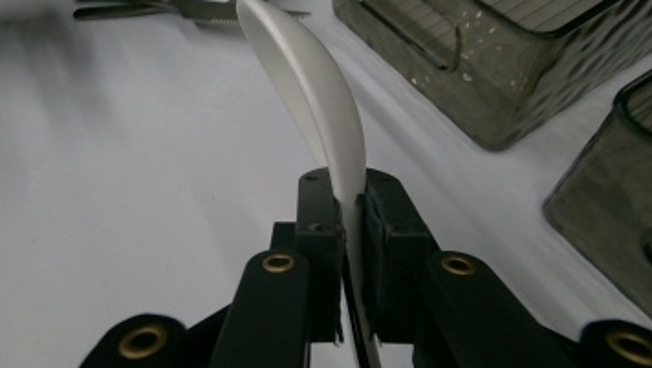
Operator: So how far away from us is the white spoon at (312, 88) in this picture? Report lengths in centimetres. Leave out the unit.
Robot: 9.1
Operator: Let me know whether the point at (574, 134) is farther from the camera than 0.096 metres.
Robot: Yes
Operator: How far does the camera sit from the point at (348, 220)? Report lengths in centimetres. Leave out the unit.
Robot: 9.1
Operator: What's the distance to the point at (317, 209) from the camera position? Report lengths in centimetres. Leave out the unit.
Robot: 8.2
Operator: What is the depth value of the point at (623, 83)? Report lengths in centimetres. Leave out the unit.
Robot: 21.1
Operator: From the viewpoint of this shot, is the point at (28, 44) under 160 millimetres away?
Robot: No
